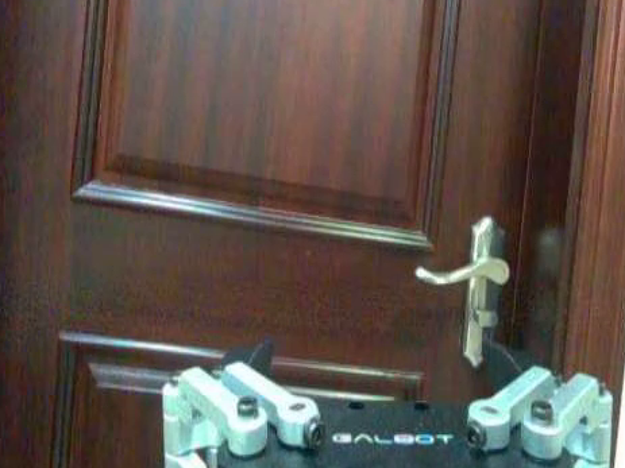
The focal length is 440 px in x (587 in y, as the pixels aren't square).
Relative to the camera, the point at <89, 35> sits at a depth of 0.542 m.
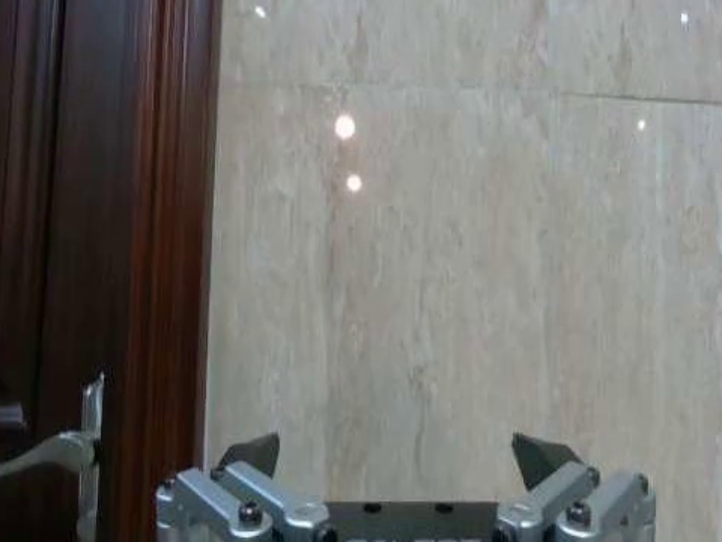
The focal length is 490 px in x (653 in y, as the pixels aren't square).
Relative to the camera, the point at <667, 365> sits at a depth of 0.359 m.
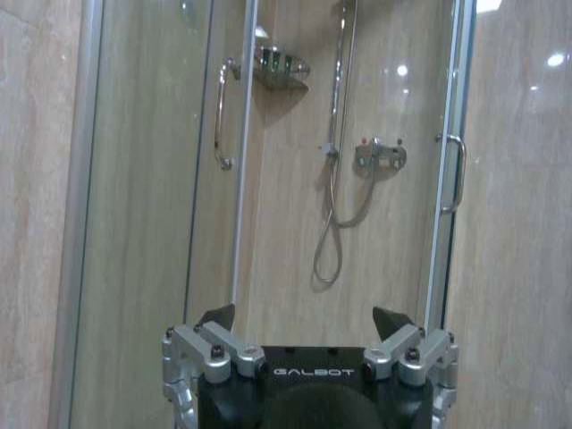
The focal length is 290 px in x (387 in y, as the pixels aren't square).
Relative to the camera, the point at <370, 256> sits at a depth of 1.183 m.
